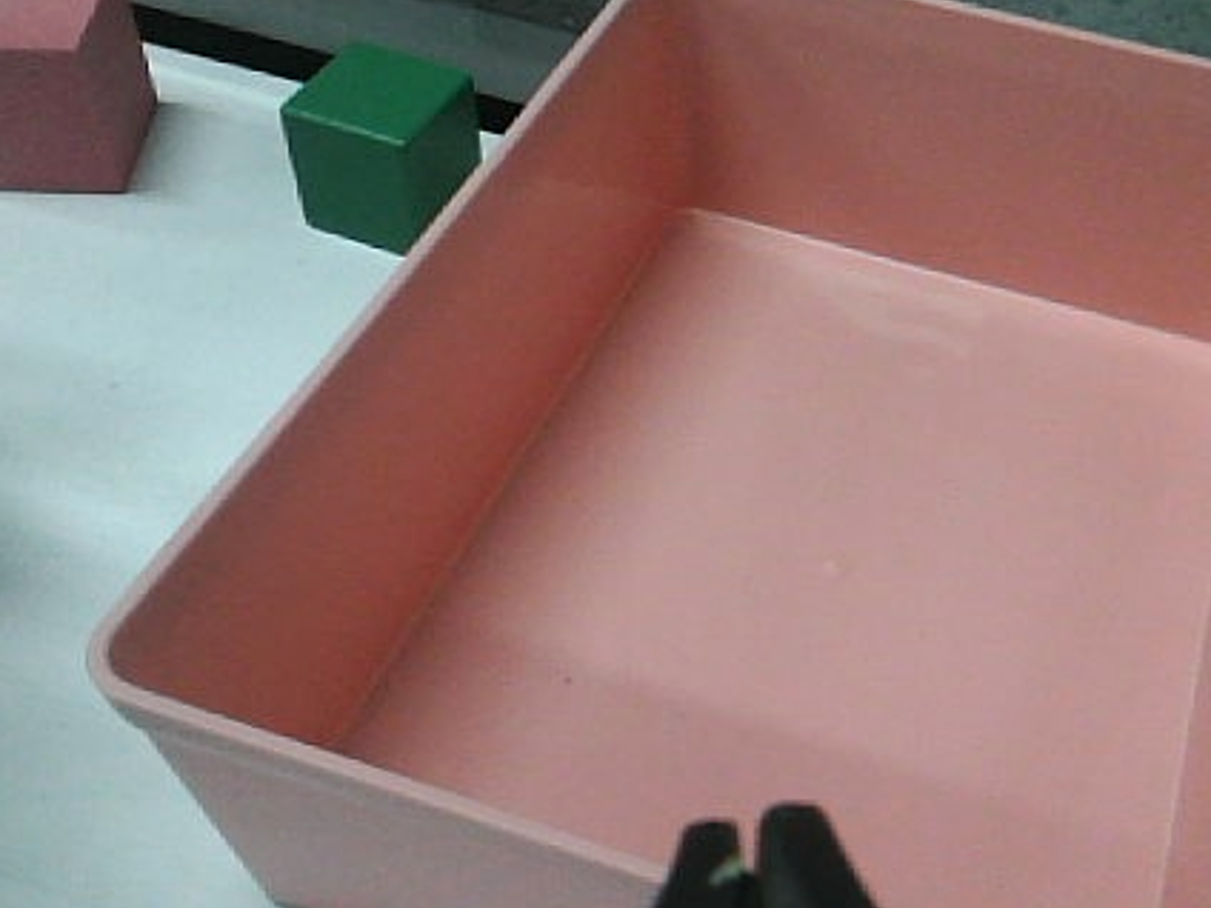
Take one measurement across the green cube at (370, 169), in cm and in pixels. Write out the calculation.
True size: about 6.6 cm
Edge pixels: (352, 236), (402, 54)
Apparent size = sqrt((402 - 352)^2 + (236 - 54)^2) = 189 px
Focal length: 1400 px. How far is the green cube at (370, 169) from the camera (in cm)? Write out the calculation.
Depth = focal length * true size / apparent size = 1400 * 6.6 / 189 = 48.9 cm
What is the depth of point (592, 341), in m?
0.485
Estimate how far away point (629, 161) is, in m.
0.475
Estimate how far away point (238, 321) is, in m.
0.487
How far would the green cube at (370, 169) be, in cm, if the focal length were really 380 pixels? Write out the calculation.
Depth = focal length * true size / apparent size = 380 * 6.6 / 189 = 13.3 cm
